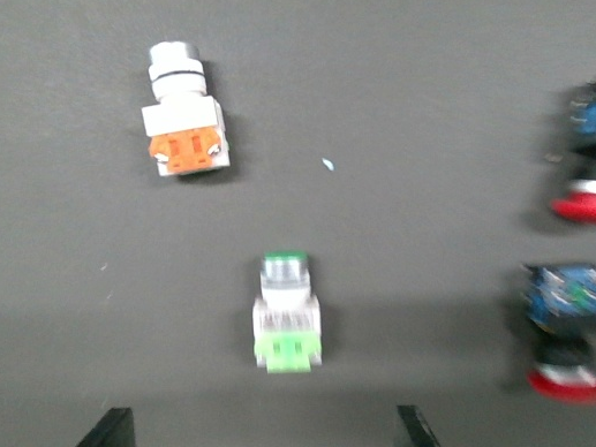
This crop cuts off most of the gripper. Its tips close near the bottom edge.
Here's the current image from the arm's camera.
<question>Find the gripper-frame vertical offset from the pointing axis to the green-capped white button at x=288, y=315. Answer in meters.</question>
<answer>up: 0.030</answer>
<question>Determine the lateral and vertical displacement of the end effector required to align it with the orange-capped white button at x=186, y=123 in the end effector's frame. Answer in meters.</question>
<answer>left: 0.044 / up: 0.129</answer>
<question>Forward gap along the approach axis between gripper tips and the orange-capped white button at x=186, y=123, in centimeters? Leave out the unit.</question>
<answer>7.1</answer>
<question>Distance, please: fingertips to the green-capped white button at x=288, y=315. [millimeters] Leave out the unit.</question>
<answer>86</answer>
